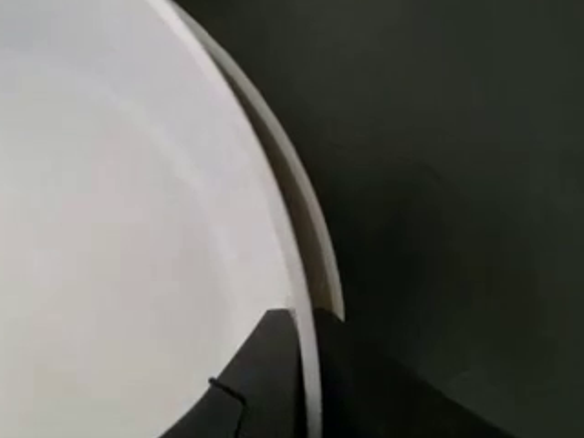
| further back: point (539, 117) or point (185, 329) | point (539, 117) |
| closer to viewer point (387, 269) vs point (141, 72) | point (141, 72) |
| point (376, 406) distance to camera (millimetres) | 69 |
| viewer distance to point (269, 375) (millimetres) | 76 |
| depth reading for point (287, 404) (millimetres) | 68 |
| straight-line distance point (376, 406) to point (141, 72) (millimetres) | 87 |
